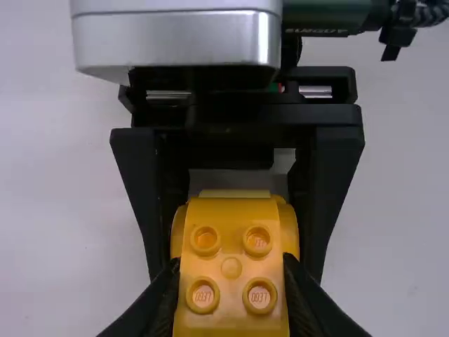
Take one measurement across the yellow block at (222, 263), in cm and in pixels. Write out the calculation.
True span ≈ 3.2 cm
Endpoints: (181, 263), (283, 263)
Span in the image = 283 - 181 = 102 px
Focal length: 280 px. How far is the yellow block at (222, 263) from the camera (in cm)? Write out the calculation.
Distance = focal length · true span / span in the image = 280 · 3.2 / 102 = 8.8 cm
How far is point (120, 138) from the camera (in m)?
0.10
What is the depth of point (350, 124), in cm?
10.2
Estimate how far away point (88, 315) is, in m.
0.13
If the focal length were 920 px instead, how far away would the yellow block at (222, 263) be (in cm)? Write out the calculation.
Distance = focal length · true span / span in the image = 920 · 3.2 / 102 = 28.9 cm
